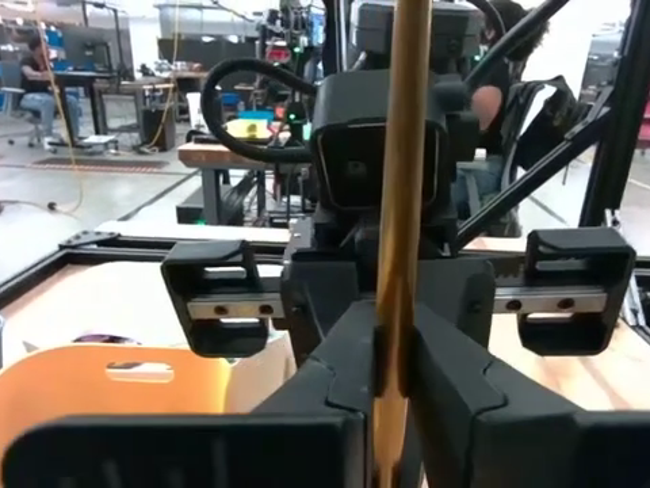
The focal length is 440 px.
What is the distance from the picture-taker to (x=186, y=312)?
0.637 ft

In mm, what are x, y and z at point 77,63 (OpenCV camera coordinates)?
(-2554, -1875, 4690)

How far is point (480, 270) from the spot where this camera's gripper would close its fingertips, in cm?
6.7

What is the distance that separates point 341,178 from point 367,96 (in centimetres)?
3.2

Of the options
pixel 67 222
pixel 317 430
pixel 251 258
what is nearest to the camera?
pixel 317 430

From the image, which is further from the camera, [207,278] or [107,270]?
[107,270]

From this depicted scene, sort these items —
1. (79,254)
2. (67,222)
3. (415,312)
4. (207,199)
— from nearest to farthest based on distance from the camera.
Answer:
(415,312) → (79,254) → (207,199) → (67,222)

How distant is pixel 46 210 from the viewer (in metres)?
3.512

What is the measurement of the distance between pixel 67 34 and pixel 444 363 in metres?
5.651

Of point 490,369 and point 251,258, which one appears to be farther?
point 251,258

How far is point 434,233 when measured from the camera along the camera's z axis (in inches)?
7.18

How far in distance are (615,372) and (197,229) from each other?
61.9 cm

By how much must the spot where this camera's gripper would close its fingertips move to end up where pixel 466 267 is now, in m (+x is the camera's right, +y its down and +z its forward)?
(0.036, -0.011, 0.052)

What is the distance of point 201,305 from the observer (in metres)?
0.190

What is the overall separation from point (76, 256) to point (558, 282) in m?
0.635

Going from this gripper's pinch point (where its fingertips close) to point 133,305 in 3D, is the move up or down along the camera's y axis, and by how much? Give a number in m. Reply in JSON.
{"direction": "down", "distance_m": 0.042}

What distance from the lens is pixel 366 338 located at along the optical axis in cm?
8.2

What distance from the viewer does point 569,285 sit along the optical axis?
16.6 centimetres

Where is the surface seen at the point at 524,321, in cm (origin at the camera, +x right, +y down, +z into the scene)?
(8.7, 3.4, 18.5)

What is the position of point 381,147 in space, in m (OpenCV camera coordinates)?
(0.021, -0.036, 0.161)

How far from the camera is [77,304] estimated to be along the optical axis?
406mm

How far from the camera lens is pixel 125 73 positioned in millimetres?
4736

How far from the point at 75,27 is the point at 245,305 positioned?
5.507m

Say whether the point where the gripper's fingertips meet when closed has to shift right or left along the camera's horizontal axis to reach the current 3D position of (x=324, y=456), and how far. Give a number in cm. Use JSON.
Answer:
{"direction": "left", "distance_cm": 1.7}

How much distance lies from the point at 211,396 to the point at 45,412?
11.4 centimetres

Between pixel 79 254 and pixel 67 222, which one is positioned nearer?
pixel 79 254

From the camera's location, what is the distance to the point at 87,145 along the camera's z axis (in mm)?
4955
